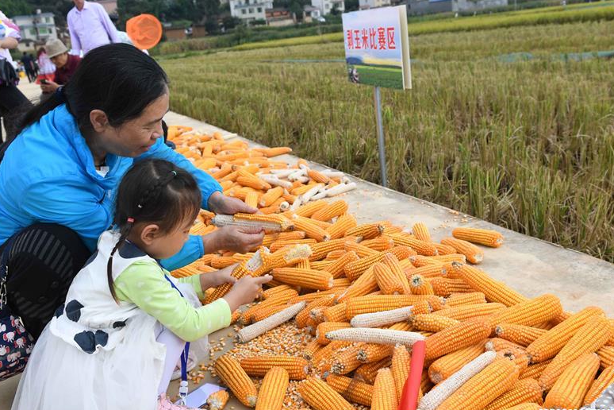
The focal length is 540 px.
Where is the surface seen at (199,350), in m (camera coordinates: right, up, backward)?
(-0.49, -0.66, -2.46)

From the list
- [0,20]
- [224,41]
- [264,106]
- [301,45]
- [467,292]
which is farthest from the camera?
[224,41]

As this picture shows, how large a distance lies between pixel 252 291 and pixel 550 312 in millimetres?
1354

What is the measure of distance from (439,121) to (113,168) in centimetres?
421

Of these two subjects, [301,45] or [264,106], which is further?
[301,45]

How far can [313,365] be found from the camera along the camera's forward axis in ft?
7.96

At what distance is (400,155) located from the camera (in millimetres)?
5228

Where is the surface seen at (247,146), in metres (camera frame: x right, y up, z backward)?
(-0.74, 0.73, -6.72)

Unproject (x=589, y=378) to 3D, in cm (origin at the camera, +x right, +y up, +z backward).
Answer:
(107, -65, -204)

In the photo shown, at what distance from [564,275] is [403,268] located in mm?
920

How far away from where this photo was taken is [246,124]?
7.94 meters

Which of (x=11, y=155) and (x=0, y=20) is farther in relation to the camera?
(x=0, y=20)

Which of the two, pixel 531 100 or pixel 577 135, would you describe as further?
pixel 531 100

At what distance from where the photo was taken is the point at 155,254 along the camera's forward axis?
7.18 ft

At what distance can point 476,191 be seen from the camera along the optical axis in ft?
13.4

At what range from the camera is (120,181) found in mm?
2140

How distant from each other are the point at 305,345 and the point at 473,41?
1790cm

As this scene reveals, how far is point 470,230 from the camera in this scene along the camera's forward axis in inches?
138

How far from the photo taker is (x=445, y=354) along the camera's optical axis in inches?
87.3

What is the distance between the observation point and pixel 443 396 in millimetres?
1956

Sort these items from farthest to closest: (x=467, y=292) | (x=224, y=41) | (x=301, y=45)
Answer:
(x=224, y=41) → (x=301, y=45) → (x=467, y=292)

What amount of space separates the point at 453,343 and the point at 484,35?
69.3 feet

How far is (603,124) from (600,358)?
12.6 ft
